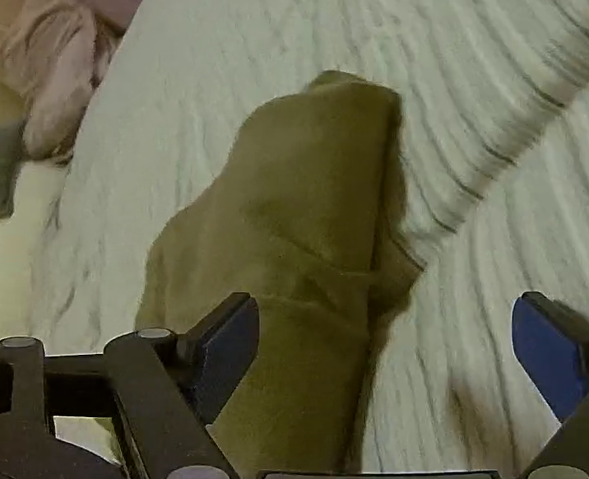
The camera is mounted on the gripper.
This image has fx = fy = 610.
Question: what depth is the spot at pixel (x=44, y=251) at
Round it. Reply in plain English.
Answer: Close to 5ft.

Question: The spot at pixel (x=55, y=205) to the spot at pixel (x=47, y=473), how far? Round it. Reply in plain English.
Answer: They're about 6ft apart.

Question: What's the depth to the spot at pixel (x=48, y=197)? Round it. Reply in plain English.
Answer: It's 5ft away.

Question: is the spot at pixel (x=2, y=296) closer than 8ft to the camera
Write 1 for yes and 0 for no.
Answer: 1

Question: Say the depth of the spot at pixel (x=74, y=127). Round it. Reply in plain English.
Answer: About 6ft.

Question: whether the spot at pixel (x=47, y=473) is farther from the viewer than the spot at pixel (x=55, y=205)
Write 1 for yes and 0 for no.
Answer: 0

